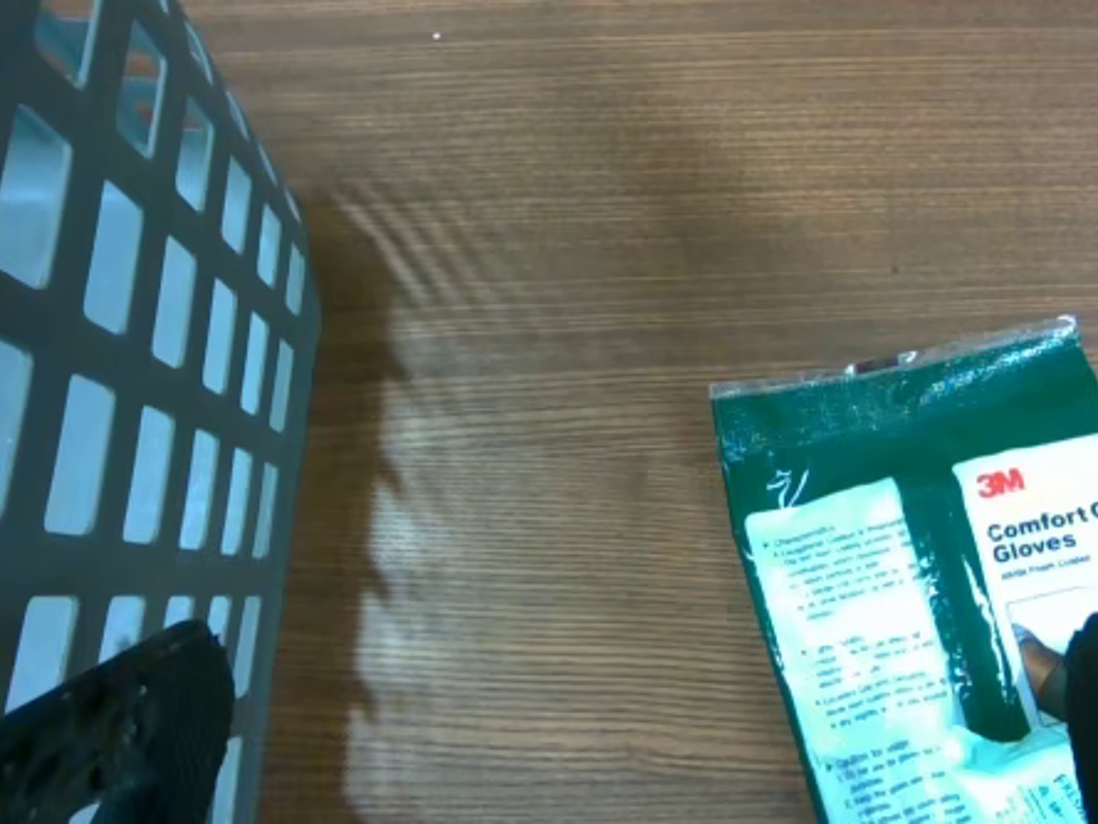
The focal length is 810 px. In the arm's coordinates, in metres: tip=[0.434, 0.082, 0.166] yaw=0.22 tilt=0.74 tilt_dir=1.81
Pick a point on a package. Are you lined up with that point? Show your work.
Package: at (940, 515)
Spot straight below the gripper: (657, 635)
Error right in the picture ~ 0.091 m
Error up in the picture ~ 0.038 m
Picture right, in the arm's axes = (cos(yaw), sin(yaw)) = (cos(0.22), sin(0.22)) = (0.976, 0.218)
Picture up, in the arm's axes = (-sin(yaw), cos(yaw)) = (-0.218, 0.976)
Move = error right * picture right + error up * picture up = 0.091 * (0.976, 0.218) + 0.038 * (-0.218, 0.976) = (0.081, 0.057) m
Goal = tip + move = (0.434, 0.082) + (0.081, 0.057) = (0.515, 0.139) m
Distance to move = sqrt(0.081**2 + 0.057**2) = 0.099 m
Lined up (within 0.02 m)? 0.099 >= 0.02, so no
